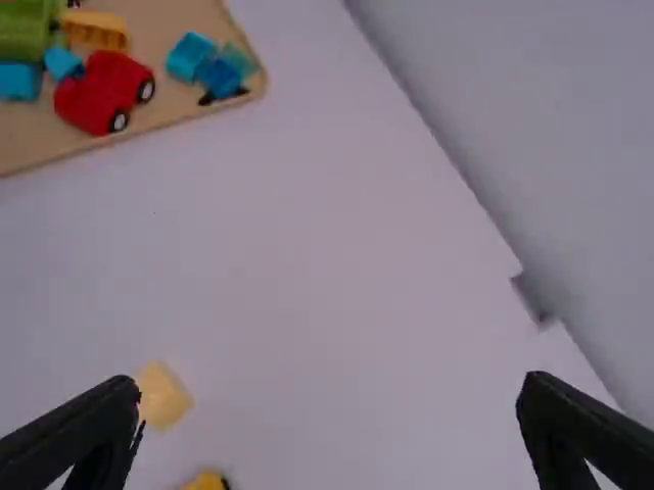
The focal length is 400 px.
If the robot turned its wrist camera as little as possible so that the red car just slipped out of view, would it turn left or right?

Right.

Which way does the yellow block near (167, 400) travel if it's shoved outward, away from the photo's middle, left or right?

Left.

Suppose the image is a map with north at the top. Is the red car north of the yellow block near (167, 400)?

Yes.

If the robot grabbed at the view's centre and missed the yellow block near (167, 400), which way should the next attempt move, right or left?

Left.

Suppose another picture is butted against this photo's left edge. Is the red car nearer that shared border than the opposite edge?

Yes.

